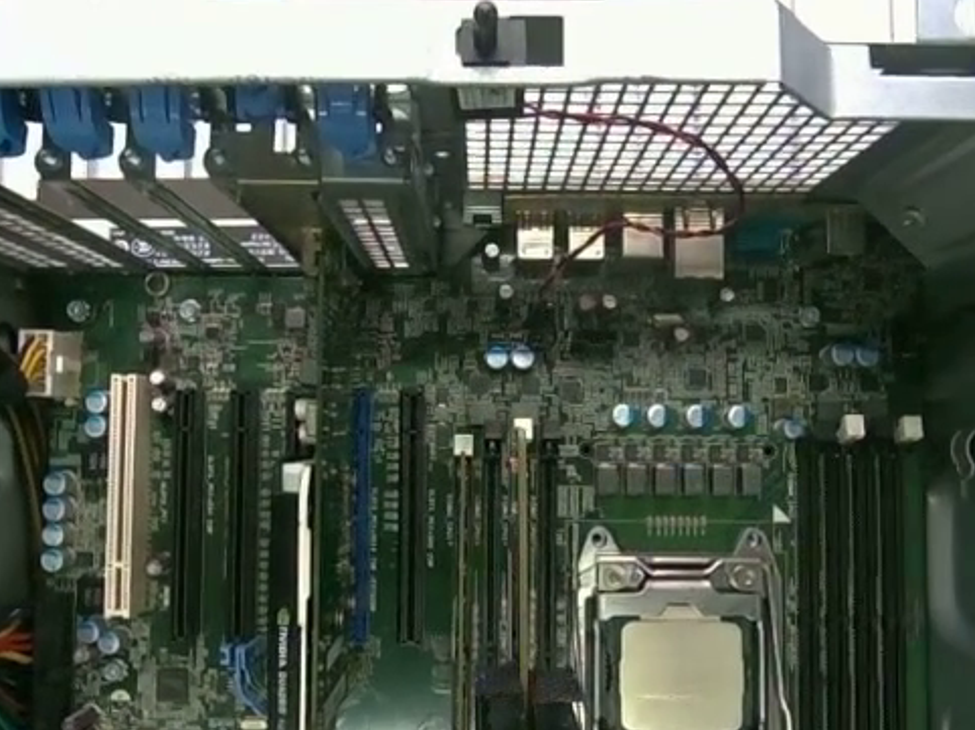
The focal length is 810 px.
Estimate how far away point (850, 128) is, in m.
0.20
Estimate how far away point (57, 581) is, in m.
0.29
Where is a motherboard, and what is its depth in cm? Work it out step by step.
Position in the image: (512, 502)
Endpoints: (49, 559), (918, 508)
Size in the image = sqrt((918 - 49)**2 + (559 - 508)**2) = 870 px
Physical size ~ 31.3 cm
Distance = focal length * physical size / size in the image = 810 * 31.3 / 870 = 29.1 cm
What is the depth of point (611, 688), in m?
0.28
